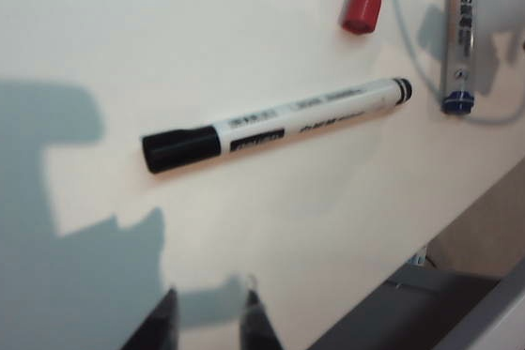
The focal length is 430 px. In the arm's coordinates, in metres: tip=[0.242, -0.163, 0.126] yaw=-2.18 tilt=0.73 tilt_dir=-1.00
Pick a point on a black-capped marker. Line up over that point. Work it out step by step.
Black-capped marker: at (273, 124)
Going straight down, the gripper lands at: (158, 255)
Error right in the picture ≈ 0.046 m
Error up in the picture ≈ 0.059 m
Picture right, in the arm's axes = (cos(yaw), sin(yaw)) = (cos(-2.18), sin(-2.18)) = (-0.572, -0.820)
Picture up, in the arm's axes = (-sin(yaw), cos(yaw)) = (0.820, -0.572)
Move = error right × picture right + error up × picture up = 0.046 × (-0.572, -0.820) + 0.059 × (0.820, -0.572) = (0.022, -0.071) m
New position = tip + move = (0.242, -0.163) + (0.022, -0.071) = (0.264, -0.234) m
Distance to move = √(0.022² + (-0.071)²) = 0.074 m
Lined up before moving (within 0.02 m)? 0.074 ≥ 0.02, so no
